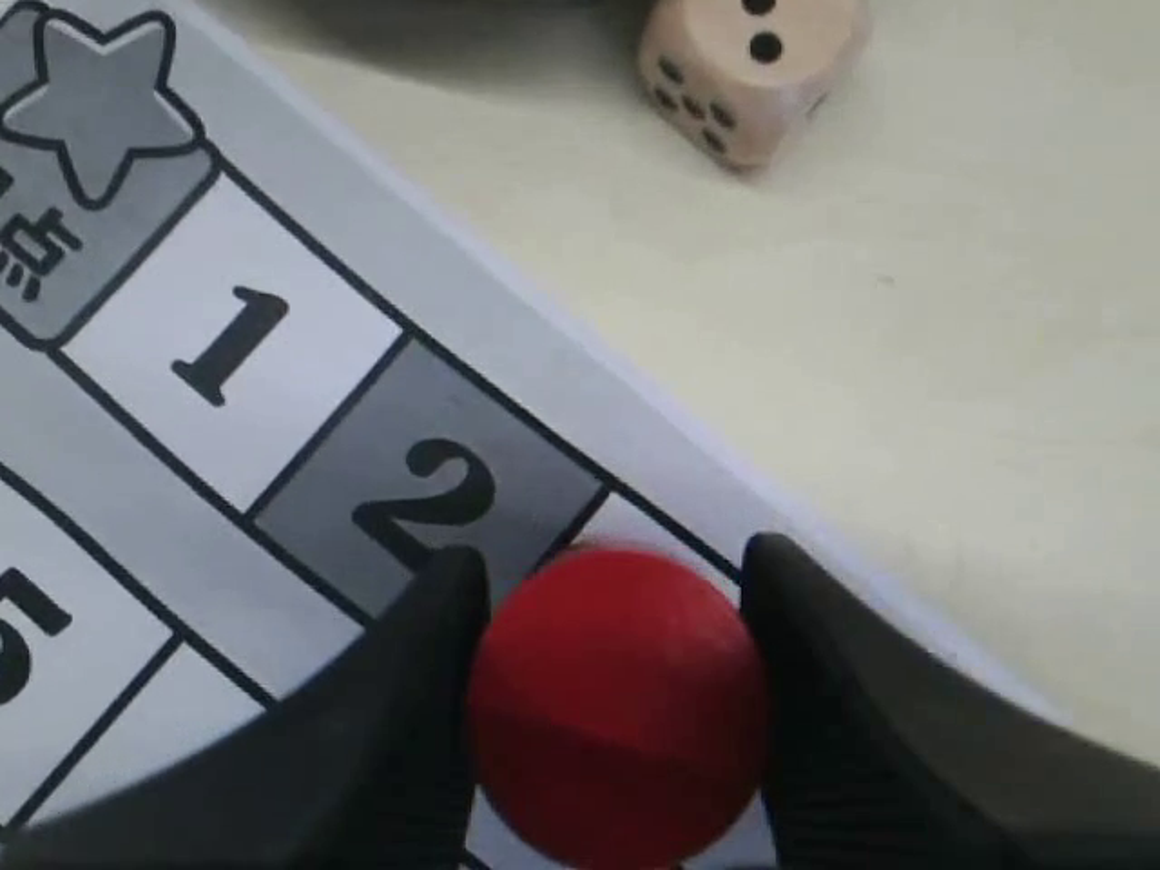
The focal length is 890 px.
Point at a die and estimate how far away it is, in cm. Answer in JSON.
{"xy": [734, 71], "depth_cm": 13.9}
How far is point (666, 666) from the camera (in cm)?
9.5
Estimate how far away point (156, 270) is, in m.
0.165
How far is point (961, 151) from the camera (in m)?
0.167
